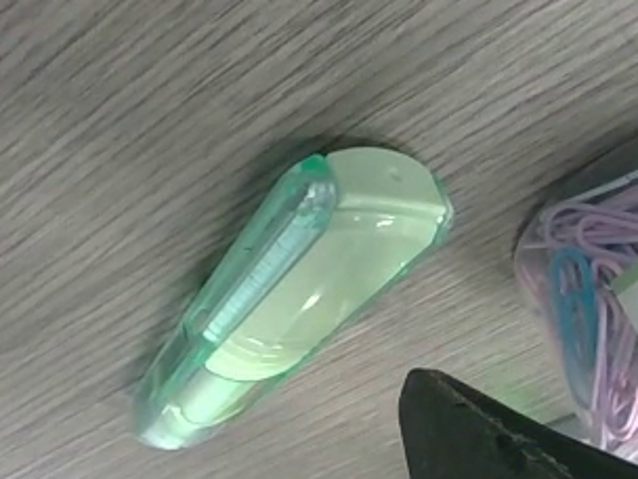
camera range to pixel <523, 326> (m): 0.192
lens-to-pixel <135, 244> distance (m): 0.127
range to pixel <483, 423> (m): 0.117
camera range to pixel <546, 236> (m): 0.148
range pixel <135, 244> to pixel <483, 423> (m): 0.058
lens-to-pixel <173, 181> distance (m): 0.118
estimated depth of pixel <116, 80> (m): 0.100
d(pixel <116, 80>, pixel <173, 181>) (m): 0.022
